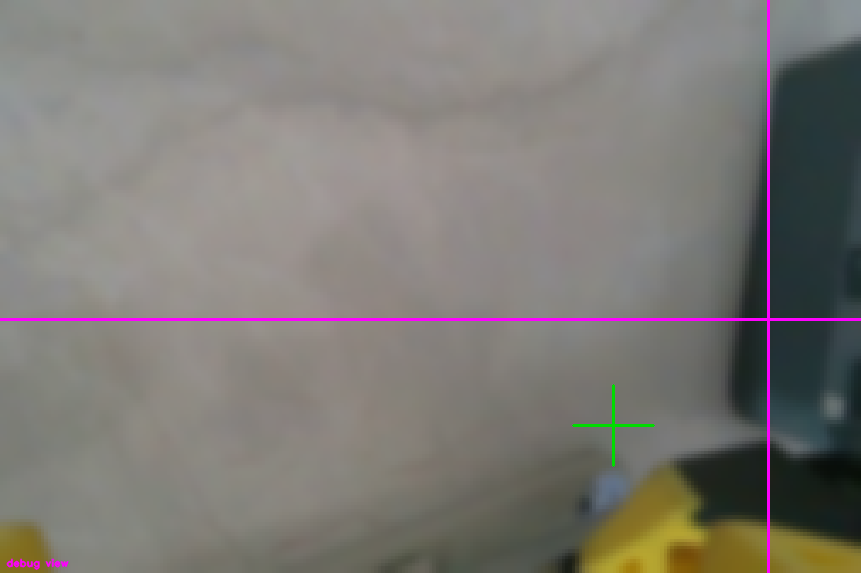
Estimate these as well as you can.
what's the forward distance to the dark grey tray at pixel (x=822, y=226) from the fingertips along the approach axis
about 202 millimeters
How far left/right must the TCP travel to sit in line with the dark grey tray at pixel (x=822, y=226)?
right: 188 millimeters
